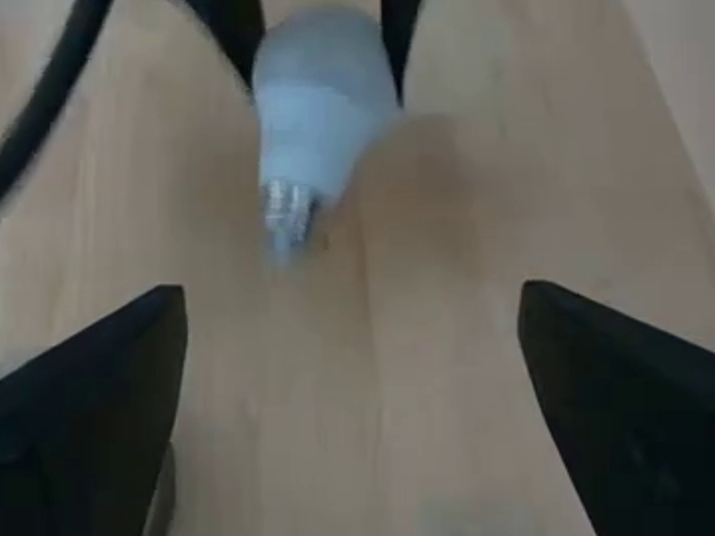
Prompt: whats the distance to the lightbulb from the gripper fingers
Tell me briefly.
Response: My estimate: 5.0 inches.

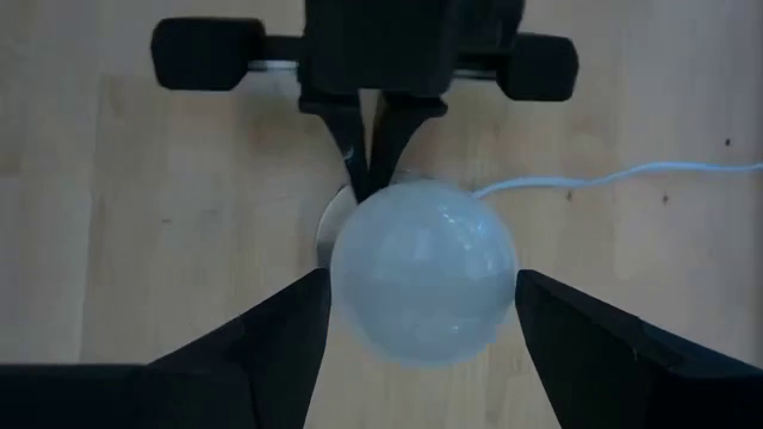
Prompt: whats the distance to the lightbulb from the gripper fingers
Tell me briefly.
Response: My estimate: 0.4 inches.

